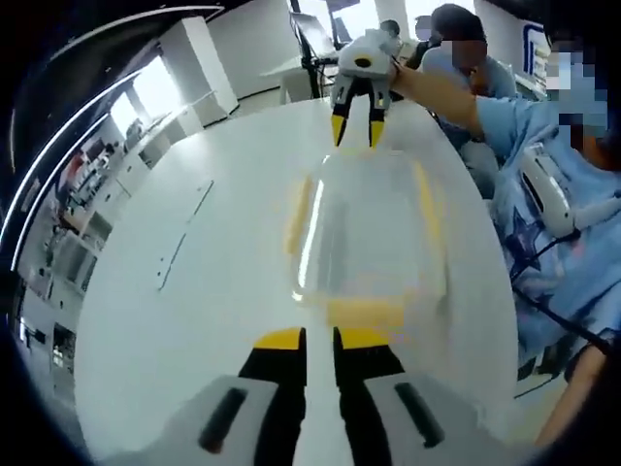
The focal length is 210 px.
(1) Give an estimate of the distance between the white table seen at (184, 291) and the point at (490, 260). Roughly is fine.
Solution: ~47 cm
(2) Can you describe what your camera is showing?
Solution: A white table with a clear, flat object edged with yellow patches lies ahead, with another yellow-tipped gripper beyond it and people in blue at the right of a bright room.
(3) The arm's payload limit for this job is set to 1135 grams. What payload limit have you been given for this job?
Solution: 1135 grams
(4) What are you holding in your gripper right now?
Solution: Nothing.
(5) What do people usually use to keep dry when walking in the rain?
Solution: An umbrella or a raincoat
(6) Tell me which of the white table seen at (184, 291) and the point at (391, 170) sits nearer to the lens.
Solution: the white table seen at (184, 291)
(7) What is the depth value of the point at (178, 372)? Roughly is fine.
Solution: ~20 cm
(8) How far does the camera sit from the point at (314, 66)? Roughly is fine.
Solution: ~66 cm
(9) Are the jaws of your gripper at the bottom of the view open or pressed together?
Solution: The jaws are slightly open, with a gap between them.
